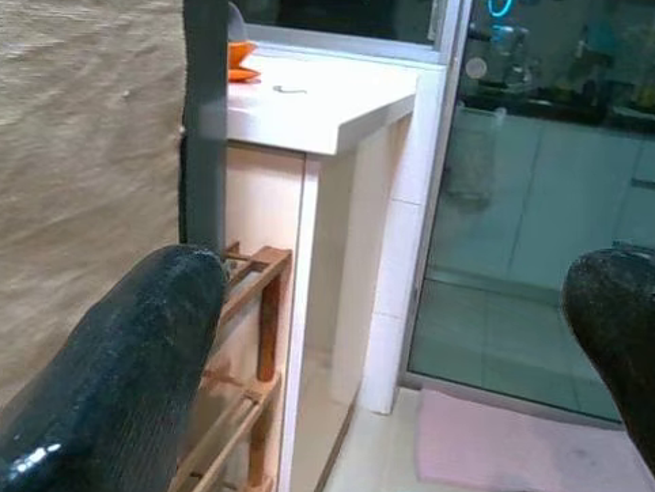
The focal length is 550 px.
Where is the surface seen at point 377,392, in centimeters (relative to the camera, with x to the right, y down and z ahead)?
(11.2, 32.9, 126.2)

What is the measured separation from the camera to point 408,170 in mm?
1066

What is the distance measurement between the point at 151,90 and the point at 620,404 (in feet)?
1.117

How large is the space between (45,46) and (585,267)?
0.916 feet

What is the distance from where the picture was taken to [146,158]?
0.370 metres

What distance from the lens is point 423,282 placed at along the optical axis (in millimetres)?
1262

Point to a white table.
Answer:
[309,102]

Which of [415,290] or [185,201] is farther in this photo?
[415,290]

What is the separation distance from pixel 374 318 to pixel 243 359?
1.691ft

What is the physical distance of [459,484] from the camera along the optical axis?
1107 millimetres

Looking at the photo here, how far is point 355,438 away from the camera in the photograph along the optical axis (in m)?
1.206

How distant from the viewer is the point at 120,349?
6.7 cm

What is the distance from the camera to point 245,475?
2.555ft

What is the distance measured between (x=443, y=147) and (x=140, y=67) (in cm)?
85.2

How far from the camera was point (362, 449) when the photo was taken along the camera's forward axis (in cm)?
117.8

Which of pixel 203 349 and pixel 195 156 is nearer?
pixel 203 349

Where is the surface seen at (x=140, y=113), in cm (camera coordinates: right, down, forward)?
(-11.9, -8.5, 35.5)

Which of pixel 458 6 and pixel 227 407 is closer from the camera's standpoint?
pixel 227 407
